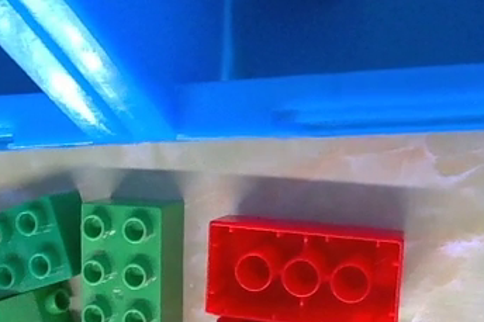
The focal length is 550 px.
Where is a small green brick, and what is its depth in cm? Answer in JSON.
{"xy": [132, 259], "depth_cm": 19.2}
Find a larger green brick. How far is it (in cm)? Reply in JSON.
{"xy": [20, 249], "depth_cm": 20.2}
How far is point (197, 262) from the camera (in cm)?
20.8
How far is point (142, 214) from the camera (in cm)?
19.1
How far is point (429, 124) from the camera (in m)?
0.142
